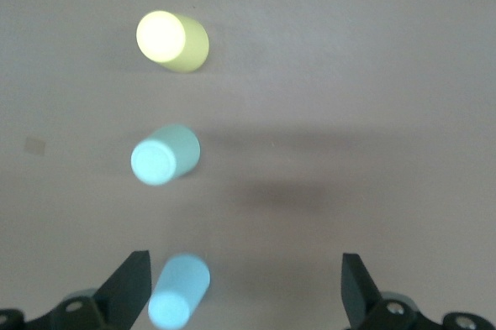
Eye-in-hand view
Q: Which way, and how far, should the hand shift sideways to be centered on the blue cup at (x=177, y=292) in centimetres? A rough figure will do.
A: left: 11 cm
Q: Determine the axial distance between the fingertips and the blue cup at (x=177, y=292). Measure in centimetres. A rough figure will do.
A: 24 cm
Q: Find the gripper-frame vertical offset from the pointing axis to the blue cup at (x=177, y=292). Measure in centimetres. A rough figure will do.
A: down: 17 cm
